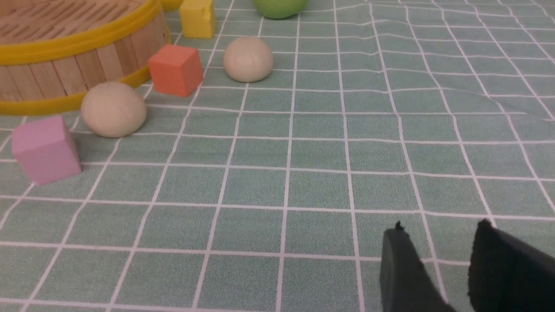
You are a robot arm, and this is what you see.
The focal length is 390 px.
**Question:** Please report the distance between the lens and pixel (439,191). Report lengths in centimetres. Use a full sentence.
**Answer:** Pixel (439,191) sits 30.2 cm from the camera.

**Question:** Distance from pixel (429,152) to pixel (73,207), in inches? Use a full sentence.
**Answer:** The actual distance between pixel (73,207) and pixel (429,152) is close to 11.5 in.

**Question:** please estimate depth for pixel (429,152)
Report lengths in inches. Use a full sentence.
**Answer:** The camera sees pixel (429,152) at a depth of 13.1 in.

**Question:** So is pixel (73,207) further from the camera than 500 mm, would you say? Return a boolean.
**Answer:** false

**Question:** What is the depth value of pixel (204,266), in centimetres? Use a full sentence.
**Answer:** Measured from the camera, pixel (204,266) is 26.8 cm away.

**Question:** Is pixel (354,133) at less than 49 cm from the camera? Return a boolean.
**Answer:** true

